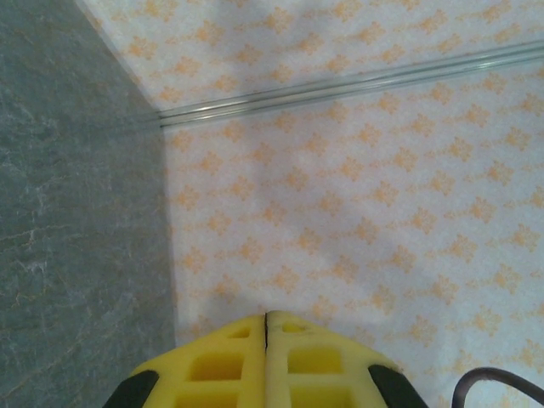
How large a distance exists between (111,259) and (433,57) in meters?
0.783

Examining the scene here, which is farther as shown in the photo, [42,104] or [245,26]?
[245,26]

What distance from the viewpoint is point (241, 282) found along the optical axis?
27.26 inches

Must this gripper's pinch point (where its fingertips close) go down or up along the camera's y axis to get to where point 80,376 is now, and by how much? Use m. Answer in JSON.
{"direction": "down", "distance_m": 0.140}

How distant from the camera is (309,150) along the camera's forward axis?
0.763 m

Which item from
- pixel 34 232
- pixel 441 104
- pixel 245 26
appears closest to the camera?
pixel 34 232

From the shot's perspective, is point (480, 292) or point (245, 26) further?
point (480, 292)

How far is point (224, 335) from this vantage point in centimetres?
7.7

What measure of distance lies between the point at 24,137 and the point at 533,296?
848 mm

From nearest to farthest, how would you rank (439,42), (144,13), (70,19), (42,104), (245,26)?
1. (42,104)
2. (70,19)
3. (144,13)
4. (245,26)
5. (439,42)

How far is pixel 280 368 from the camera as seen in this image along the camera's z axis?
64 mm

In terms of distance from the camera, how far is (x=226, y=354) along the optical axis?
2.79 inches

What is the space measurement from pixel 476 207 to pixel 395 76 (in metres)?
0.345

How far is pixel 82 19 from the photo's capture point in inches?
18.41

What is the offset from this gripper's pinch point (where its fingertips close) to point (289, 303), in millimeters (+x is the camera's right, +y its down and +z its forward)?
(42, 165, 580)

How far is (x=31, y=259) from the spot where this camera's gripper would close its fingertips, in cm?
29.6

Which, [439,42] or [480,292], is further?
[439,42]

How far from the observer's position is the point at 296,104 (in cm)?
79.3

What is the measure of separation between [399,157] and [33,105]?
0.668 m

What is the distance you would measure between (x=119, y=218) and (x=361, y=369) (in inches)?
18.75

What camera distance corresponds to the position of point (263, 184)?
74.9cm

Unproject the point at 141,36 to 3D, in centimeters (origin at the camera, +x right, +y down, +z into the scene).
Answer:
(-21.8, -29.0, 57.3)

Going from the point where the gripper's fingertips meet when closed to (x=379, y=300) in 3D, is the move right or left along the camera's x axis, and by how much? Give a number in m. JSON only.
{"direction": "right", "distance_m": 0.221}

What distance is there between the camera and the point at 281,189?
0.743m

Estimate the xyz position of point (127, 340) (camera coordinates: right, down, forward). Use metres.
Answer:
(-0.186, 0.181, 0.442)

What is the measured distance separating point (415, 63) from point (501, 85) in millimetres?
209

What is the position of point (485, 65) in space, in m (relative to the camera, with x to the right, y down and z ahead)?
(0.506, -0.323, 0.769)
